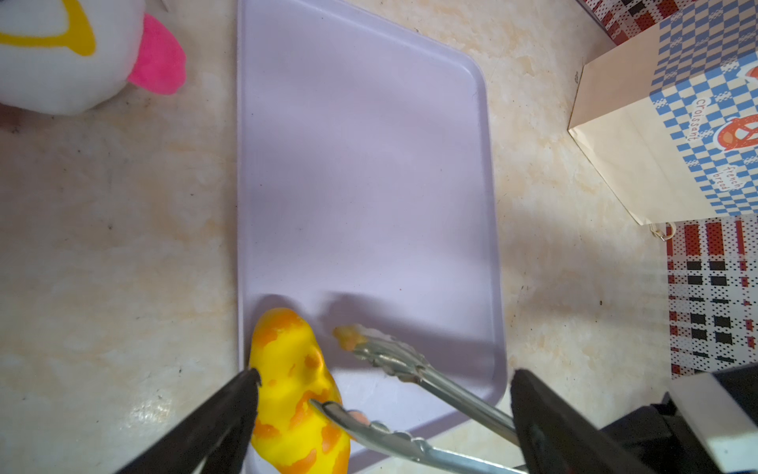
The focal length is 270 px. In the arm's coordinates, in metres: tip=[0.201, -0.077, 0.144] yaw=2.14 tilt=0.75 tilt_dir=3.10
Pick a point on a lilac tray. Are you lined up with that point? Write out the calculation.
Lilac tray: at (367, 231)
Spot straight below the gripper: (307, 328)
Offset right in the image ~ 0.057 m
Offset up in the image ~ 0.072 m
Image right, in the arm's axes = (cos(yaw), sin(yaw)) = (cos(2.14), sin(2.14)) = (-0.539, 0.842)
Image up, in the arm's axes = (-sin(yaw), cos(yaw)) = (-0.842, -0.539)
Move = offset right * image right + offset up * image up = 0.057 * (-0.539, 0.842) + 0.072 * (-0.842, -0.539) = (-0.091, 0.009) m
Goal = tip + move = (0.201, -0.077) + (-0.091, 0.009) = (0.110, -0.068) m
Length of the move = sqrt((-0.091)**2 + 0.009**2) = 0.091 m
Lined up (within 0.02 m)? 0.091 >= 0.02, so no
